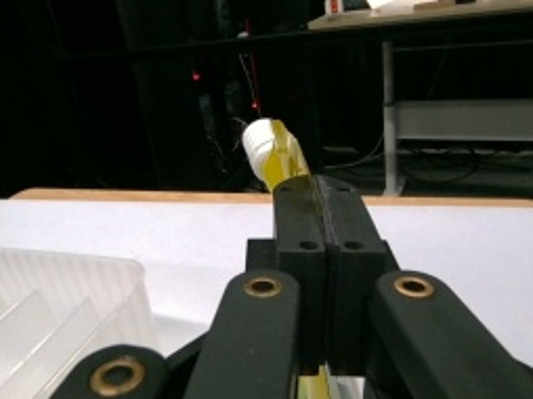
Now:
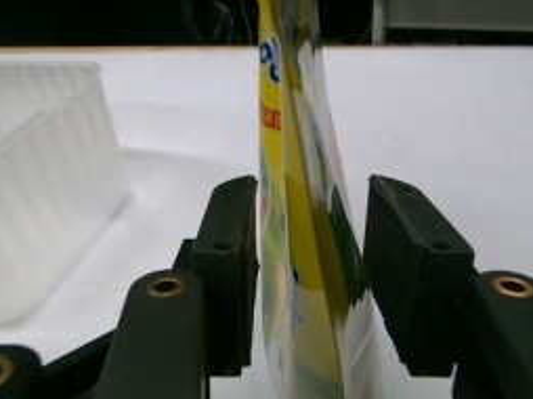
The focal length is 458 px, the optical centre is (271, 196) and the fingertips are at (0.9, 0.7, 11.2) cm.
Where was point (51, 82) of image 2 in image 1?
[99, 275]
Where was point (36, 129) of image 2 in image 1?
[86, 321]
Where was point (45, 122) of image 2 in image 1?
[93, 315]
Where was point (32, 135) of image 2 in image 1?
[82, 327]
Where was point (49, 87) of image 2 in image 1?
[97, 279]
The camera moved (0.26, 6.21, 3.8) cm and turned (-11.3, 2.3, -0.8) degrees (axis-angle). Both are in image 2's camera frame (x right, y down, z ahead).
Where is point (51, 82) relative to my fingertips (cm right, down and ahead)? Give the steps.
Same point in image 1: (99, 275)
Lens distortion: small
Corrected for the turn = (99, 275) rotated by (11.3, -2.3, 0.8) degrees = (80, 182)
Disparity in y = 182 - 82 = 100 px
Pixels from centre = 182 - 196 = -14 px
Depth = (focal length × move down - pixels from centre × move ahead) / disparity = (458 × 6.21 - (-14) × 3.8) / 100 = (2844.18 - (-53.2)) / 100 = 2897.38 / 100 = 29.0 cm
Right of the camera = (x - centre x) × depth / focal length = (51 - 271) × 29.0 / 458 = -13.9 cm
Down from the camera = (y - centre y) × depth / focal length = (82 - 196) × 29.0 / 458 = -7.2 cm
Offset = (right, down, depth) - fingertips = (-13.9, -7.2, 29.0) - (0.9, 0.7, 11.2) = (-14.8, -7.9, 17.8) cm
Is that point where the fingertips would close? no
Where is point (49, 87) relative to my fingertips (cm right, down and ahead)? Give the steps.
Same point in image 1: (97, 279)
Lens distortion: small
Corrected for the turn = (97, 279) rotated by (11.3, -2.3, 0.8) degrees = (78, 186)
Disparity in y = 186 - 87 = 99 px
Pixels from centre = 186 - 196 = -10 px
Depth = (focal length × move down - pixels from centre × move ahead) / disparity = (458 × 6.21 - (-10) × 3.8) / 99 = (2844.18 - (-38)) / 99 = 2882.18 / 99 = 29.1 cm
Right of the camera ≈ -14.3 cm
Down from the camera ≈ -7.0 cm
Offset = (right, down, depth) - fingertips = (-14.3, -7.0, 29.1) - (0.9, 0.7, 11.2) = (-15.2, -7.7, 17.9) cm
Is that point where the fingertips would close? no
